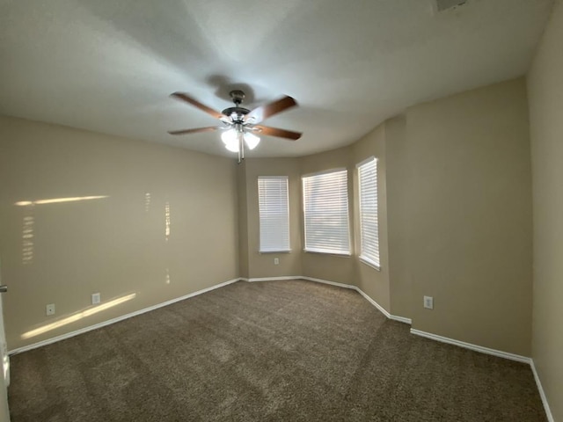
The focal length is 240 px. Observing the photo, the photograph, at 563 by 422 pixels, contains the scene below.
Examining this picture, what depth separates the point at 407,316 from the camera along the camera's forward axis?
2.90 metres

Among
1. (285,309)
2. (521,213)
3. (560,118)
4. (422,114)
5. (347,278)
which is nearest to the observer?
(560,118)

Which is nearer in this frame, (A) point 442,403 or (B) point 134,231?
(A) point 442,403

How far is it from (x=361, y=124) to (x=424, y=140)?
2.67 ft

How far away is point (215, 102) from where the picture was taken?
2260mm

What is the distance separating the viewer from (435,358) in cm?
219

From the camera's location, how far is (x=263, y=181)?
472 centimetres

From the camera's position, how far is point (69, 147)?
2.82 m

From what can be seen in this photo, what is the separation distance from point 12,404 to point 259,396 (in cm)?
181

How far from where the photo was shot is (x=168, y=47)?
59.6 inches

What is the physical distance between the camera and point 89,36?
55.4 inches

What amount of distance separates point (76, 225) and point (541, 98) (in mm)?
4457

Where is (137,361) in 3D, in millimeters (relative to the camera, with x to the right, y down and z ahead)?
(-1350, 1416, 2287)

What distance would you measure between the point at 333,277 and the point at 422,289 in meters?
1.93

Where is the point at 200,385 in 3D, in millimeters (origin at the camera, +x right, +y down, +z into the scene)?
(-652, 1398, 1951)

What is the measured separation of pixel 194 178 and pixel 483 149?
3.79m

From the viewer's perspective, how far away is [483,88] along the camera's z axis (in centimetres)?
215

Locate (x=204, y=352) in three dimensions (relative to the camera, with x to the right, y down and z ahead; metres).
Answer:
(-0.76, 1.40, 2.40)

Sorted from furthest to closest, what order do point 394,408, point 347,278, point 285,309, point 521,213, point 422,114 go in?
point 347,278 > point 285,309 > point 422,114 > point 521,213 > point 394,408

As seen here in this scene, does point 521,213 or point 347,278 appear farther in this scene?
point 347,278

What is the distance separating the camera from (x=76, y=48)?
59.1 inches

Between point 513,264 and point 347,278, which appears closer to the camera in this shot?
point 513,264

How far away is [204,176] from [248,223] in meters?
1.19
